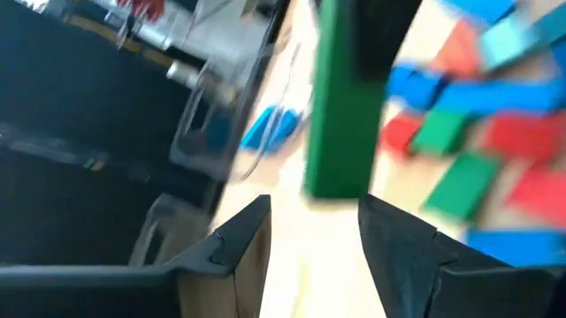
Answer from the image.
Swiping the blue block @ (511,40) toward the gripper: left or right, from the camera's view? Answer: left
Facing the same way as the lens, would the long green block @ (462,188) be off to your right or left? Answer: right
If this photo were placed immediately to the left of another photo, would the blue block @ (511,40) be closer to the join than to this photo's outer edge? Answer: yes
